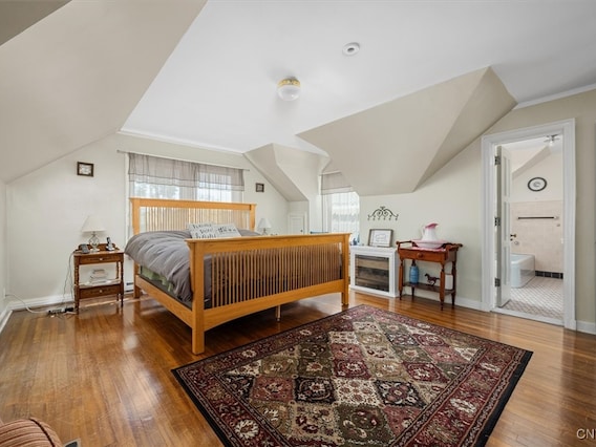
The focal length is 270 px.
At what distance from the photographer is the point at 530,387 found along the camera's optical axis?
6.01 ft

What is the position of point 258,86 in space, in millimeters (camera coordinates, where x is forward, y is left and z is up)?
(2638, 397, 1348)

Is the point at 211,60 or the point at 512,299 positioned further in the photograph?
the point at 512,299

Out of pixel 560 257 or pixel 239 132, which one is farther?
pixel 560 257

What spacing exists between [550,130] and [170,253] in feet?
13.4

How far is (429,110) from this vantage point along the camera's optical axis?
2887 millimetres

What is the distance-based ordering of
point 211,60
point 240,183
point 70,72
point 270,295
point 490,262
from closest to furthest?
point 70,72 < point 211,60 < point 270,295 < point 490,262 < point 240,183

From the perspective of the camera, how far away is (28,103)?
1660mm

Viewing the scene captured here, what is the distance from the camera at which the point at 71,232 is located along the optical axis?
3394 millimetres

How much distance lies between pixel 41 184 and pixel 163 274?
225 cm

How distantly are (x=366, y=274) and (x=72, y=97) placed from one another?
4022 millimetres

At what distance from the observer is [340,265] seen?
3.52 m

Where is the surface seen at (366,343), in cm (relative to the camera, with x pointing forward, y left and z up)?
(237, -59, -104)

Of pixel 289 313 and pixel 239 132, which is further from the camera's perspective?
pixel 239 132

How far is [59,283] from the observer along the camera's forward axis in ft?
10.8

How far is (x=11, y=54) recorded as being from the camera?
120 cm

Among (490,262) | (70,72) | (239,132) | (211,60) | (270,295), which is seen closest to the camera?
(70,72)

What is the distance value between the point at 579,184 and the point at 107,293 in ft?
16.9

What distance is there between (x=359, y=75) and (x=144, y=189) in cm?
340

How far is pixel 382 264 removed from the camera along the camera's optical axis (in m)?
4.08

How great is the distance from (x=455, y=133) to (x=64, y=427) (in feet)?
13.1

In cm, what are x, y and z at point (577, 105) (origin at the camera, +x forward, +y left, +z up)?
(280, -272, 115)

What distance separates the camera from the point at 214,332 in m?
2.60
